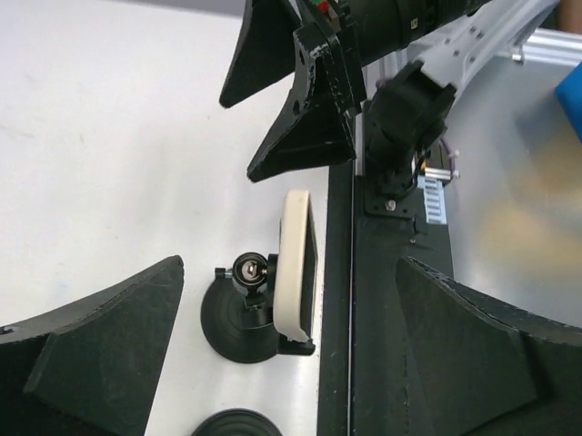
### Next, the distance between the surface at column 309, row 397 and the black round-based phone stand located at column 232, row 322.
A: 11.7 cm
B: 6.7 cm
A

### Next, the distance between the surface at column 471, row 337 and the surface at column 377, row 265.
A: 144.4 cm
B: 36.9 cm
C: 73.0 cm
B

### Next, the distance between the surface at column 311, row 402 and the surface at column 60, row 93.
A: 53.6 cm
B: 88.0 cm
A

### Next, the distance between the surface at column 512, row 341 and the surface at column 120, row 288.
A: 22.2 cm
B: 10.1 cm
B

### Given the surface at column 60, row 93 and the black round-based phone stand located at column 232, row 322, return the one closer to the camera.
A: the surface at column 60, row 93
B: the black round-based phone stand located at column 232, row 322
B

